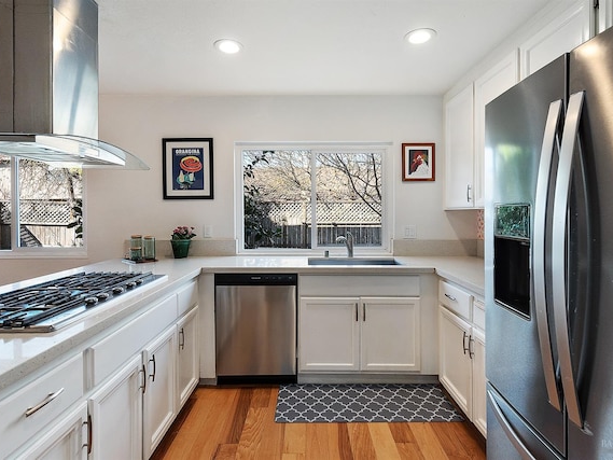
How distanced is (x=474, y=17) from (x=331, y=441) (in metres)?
2.41

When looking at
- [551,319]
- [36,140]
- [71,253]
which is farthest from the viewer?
[71,253]

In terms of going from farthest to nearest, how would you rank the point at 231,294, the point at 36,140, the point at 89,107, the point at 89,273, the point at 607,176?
1. the point at 231,294
2. the point at 89,273
3. the point at 89,107
4. the point at 36,140
5. the point at 607,176

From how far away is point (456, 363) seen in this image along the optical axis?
223 centimetres

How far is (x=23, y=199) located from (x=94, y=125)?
195 cm

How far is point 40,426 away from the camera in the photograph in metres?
0.92

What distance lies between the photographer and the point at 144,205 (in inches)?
121

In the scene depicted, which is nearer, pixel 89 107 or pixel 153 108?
pixel 89 107

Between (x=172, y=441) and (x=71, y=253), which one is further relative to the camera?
(x=71, y=253)

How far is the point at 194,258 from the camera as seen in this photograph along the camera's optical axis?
9.80 feet

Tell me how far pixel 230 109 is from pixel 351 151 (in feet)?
3.79

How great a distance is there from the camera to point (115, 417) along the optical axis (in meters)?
1.34

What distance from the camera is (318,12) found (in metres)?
1.84

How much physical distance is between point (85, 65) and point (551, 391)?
2.25m

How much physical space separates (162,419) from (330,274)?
1.35 meters

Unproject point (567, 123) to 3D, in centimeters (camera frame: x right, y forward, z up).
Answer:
(66, 92, 27)

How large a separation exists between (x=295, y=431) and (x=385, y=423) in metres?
0.54

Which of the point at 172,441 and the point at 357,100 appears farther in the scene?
the point at 357,100

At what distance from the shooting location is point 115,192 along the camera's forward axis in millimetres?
3052

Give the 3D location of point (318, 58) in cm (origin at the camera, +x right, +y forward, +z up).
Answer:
(8, 237, 115)

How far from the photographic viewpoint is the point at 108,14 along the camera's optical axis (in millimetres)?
1824

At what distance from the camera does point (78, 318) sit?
1.17 meters

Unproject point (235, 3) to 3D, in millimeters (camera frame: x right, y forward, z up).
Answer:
(-360, 1760, 1138)
